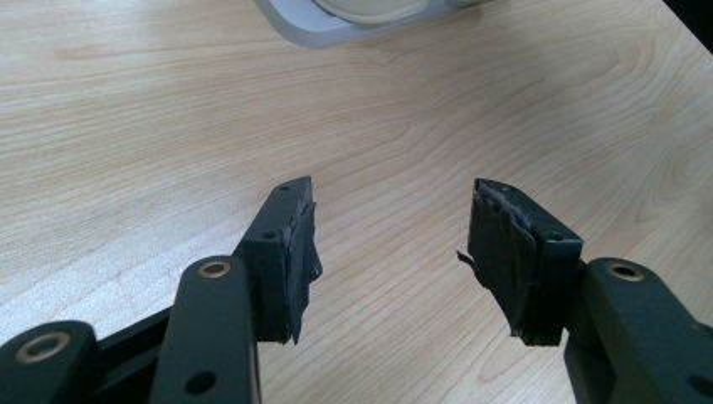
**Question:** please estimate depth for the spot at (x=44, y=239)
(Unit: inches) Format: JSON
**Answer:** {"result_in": 5.3}

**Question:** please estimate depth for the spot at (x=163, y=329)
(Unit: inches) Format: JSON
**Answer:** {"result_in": 2.7}

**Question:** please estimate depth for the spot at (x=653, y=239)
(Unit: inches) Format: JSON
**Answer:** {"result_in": 10.3}

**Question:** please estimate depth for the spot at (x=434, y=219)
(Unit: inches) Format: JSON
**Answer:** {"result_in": 7.9}

